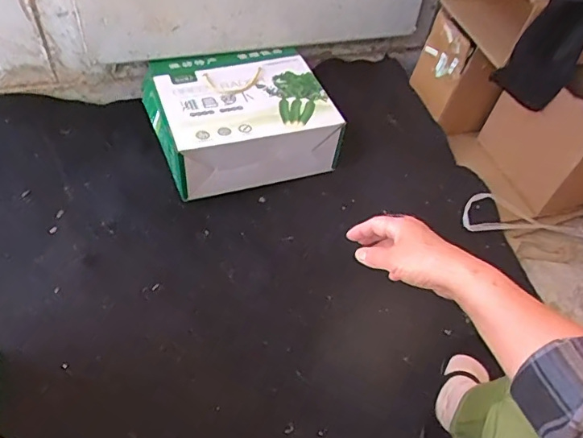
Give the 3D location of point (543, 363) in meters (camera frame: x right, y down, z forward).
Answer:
(0.198, 0.113, 0.392)

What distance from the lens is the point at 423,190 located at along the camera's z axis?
111.1cm

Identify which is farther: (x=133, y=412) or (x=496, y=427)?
(x=133, y=412)

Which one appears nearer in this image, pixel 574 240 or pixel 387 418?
pixel 387 418

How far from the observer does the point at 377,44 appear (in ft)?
4.547

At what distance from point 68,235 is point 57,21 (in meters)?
0.451

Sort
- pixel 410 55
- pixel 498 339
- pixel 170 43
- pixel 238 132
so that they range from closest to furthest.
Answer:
1. pixel 498 339
2. pixel 238 132
3. pixel 170 43
4. pixel 410 55

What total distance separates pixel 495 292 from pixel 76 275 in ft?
2.593

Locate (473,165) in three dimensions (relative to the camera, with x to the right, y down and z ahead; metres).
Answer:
(0.423, -0.125, 1.163)

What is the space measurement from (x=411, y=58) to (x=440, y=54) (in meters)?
0.340

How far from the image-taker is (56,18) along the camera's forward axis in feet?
3.427

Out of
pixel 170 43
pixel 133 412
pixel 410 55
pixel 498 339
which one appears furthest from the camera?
pixel 410 55

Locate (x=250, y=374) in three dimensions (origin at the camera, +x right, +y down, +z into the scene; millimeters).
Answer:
(-71, 266, 852)

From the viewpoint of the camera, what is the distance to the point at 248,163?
1.052 meters

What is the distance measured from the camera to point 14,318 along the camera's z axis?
2.913 ft

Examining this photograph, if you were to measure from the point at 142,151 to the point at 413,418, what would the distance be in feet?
2.510

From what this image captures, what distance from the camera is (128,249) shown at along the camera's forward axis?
1001 mm

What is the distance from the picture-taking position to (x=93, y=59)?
1.116 metres

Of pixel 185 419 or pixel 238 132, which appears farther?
pixel 238 132

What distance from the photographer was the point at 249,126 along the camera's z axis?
1011mm

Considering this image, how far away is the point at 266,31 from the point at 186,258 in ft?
1.894

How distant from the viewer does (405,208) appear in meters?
1.146

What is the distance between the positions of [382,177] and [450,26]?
37.9 centimetres
